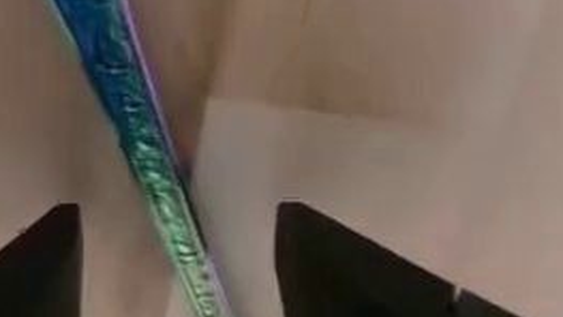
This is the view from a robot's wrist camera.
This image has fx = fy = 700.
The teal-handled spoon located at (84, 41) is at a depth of 9 centimetres.
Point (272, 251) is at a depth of 12 centimetres.
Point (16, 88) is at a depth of 9 centimetres.
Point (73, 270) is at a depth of 9 centimetres.
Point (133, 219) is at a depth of 11 centimetres.
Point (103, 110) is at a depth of 10 centimetres.
